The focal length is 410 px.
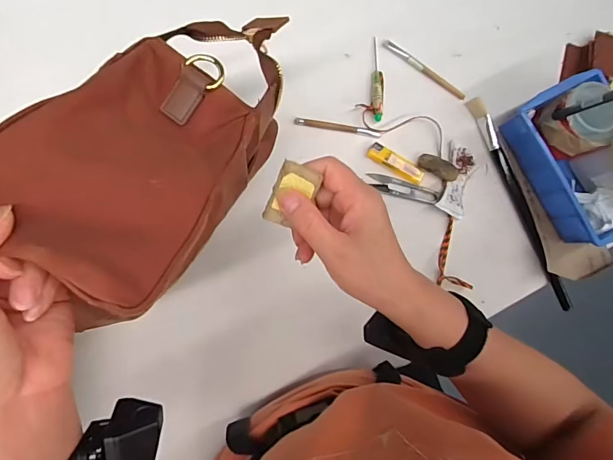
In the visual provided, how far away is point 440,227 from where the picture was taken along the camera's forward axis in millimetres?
515

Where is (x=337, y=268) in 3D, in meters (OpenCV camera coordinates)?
(0.022, 0.026, 0.281)

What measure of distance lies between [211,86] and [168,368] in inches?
13.40

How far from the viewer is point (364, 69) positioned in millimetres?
523

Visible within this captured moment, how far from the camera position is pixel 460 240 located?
51.4 cm

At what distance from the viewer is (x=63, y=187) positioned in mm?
233

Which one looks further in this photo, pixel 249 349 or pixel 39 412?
pixel 249 349

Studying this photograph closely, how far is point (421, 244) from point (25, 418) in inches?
16.63

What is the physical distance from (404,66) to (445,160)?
136 mm

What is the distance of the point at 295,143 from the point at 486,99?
0.892 feet

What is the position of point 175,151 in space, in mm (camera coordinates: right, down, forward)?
(-83, -50, 260)

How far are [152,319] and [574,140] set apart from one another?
54.7 cm

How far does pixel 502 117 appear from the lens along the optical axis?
536mm

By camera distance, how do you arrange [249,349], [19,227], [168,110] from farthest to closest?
[249,349]
[168,110]
[19,227]

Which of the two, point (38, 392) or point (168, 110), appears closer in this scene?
point (38, 392)

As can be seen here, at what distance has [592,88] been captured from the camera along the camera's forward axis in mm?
473

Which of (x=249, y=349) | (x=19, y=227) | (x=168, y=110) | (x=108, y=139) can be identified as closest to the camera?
(x=19, y=227)

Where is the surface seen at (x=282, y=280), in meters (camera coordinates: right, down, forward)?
(-0.027, 0.059, 0.484)

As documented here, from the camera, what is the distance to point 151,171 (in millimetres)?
253

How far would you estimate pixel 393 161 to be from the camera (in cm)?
51.1

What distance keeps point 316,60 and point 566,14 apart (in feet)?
1.221

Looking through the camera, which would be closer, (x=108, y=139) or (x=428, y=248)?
(x=108, y=139)

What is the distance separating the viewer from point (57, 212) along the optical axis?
0.231m
